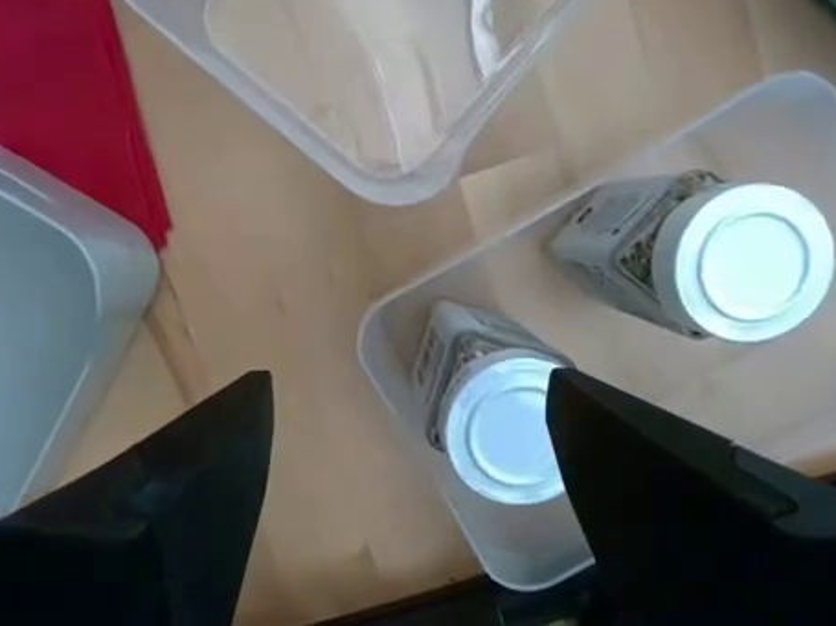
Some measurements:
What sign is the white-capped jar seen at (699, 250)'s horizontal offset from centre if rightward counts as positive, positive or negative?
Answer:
positive
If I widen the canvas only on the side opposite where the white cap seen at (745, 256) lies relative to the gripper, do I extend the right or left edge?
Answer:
left
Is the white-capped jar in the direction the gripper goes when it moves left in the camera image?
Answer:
no
